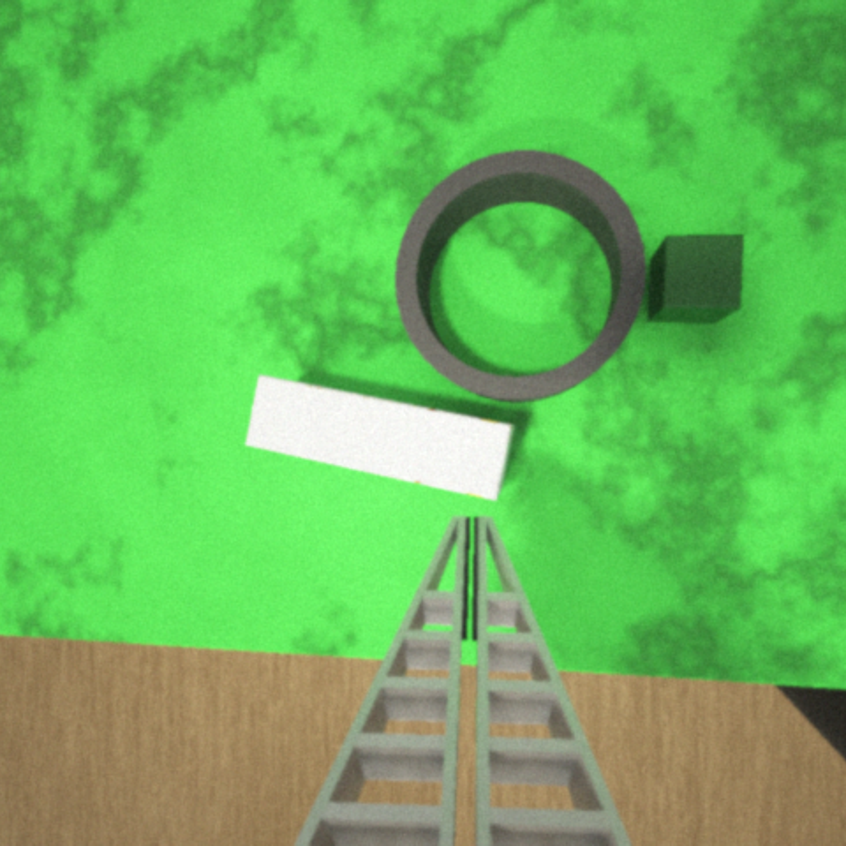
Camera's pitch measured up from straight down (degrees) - 13 degrees
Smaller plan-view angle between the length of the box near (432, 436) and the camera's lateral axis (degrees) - 11 degrees
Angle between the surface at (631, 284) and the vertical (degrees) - 90 degrees
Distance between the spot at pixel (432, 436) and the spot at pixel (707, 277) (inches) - 4 inches
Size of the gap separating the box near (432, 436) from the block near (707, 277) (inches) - 3 inches
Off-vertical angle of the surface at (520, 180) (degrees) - 2 degrees
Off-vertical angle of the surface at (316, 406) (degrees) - 90 degrees
